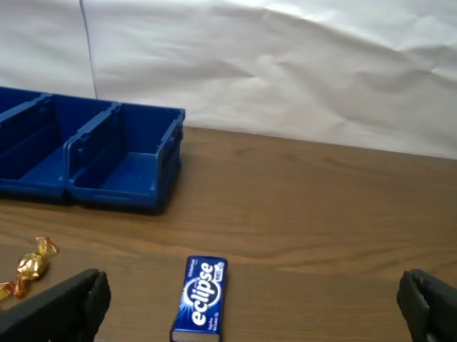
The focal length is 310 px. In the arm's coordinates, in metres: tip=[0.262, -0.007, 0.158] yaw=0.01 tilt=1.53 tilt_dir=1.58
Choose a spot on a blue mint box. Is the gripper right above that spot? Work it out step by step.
Blue mint box: at (198, 322)
Where the gripper would land: below the image
Offset right in the image ≈ -0.028 m
Offset up in the image ≈ 0.073 m
Image right, in the arm's axes = (cos(yaw), sin(yaw)) = (cos(0.01), sin(0.01)) = (1.000, 0.010)
Image up, in the arm's axes = (-sin(yaw), cos(yaw)) = (-0.010, 1.000)
Move = offset right * image right + offset up * image up = -0.028 * (1.000, 0.010) + 0.073 * (-0.010, 1.000) = (-0.029, 0.073) m
New position = tip + move = (0.262, -0.007) + (-0.029, 0.073) = (0.233, 0.066) m
Length of the move = sqrt((-0.029)^2 + 0.073^2) = 0.079 m
Lined up (within 0.02 m)? 0.079 >= 0.02, so no
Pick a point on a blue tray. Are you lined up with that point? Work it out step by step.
Blue tray: at (65, 146)
Where the gripper would land: below the image
Offset right in the image ≈ -0.200 m
Offset up in the image ≈ 0.225 m
Image right, in the arm's axes = (cos(yaw), sin(yaw)) = (cos(0.01), sin(0.01)) = (1.000, 0.010)
Image up, in the arm's axes = (-sin(yaw), cos(yaw)) = (-0.010, 1.000)
Move = offset right * image right + offset up * image up = -0.200 * (1.000, 0.010) + 0.225 * (-0.010, 1.000) = (-0.202, 0.223) m
New position = tip + move = (0.262, -0.007) + (-0.202, 0.223) = (0.060, 0.216) m
Length of the move = sqrt((-0.202)^2 + 0.223^2) = 0.301 m
Lined up (within 0.02 m)? 0.301 >= 0.02, so no
